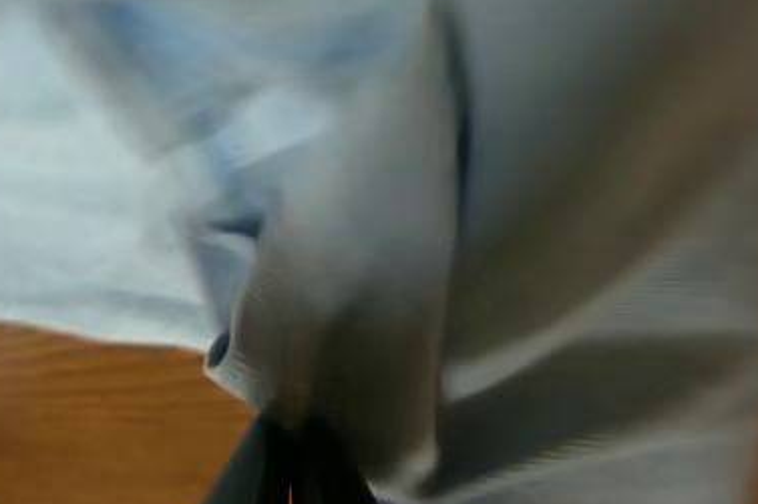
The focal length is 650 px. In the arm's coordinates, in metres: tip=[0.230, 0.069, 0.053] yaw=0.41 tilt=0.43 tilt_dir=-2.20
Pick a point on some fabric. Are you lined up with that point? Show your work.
Fabric: pixel (358, 113)
Where the gripper would land: (388, 228)
Offset right in the image ≈ -0.009 m
Offset up in the image ≈ 0.022 m
Image right, in the arm's axes = (cos(yaw), sin(yaw)) = (cos(0.41), sin(0.41)) = (0.917, 0.399)
Image up, in the arm's axes = (-sin(yaw), cos(yaw)) = (-0.399, 0.917)
Move = offset right × image right + offset up × image up = -0.009 × (0.917, 0.399) + 0.022 × (-0.399, 0.917) = (-0.017, 0.017) m
New position = tip + move = (0.230, 0.069) + (-0.017, 0.017) = (0.213, 0.086) m
Distance to move = √((-0.017)² + 0.017²) = 0.024 m
Lined up (within 0.02 m)? 0.024 ≥ 0.02, so no
